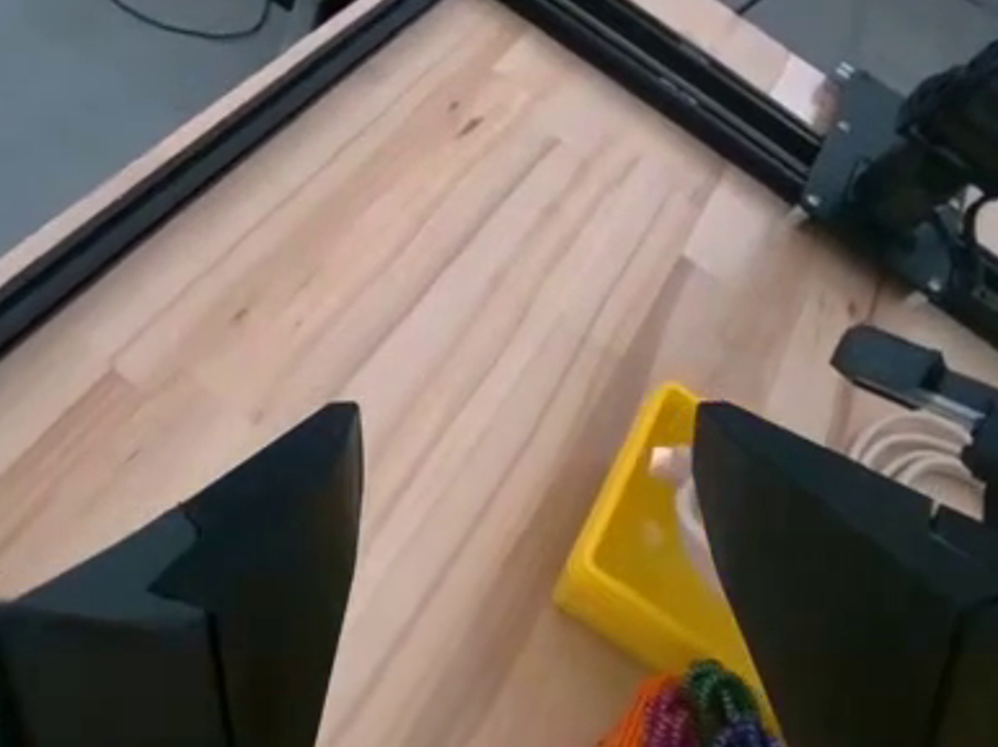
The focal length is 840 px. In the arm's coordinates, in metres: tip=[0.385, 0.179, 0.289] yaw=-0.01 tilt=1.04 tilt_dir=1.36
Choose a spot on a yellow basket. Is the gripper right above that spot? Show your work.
Yellow basket: pixel (639, 562)
Going straight down, the gripper lands: below the image
Gap right in the image ~ 0.175 m
Gap up in the image ~ 0.101 m
Image right, in the arm's axes = (cos(yaw), sin(yaw)) = (cos(-0.01), sin(-0.01)) = (1.000, -0.010)
Image up, in the arm's axes = (-sin(yaw), cos(yaw)) = (0.010, 1.000)
Move = gap right * image right + gap up * image up = 0.175 * (1.000, -0.010) + 0.101 * (0.010, 1.000) = (0.176, 0.099) m
New position = tip + move = (0.385, 0.179) + (0.176, 0.099) = (0.561, 0.278) m
Distance to move = sqrt(0.176**2 + 0.099**2) = 0.202 m
Lined up (within 0.02 m)? 0.202 >= 0.02, so no
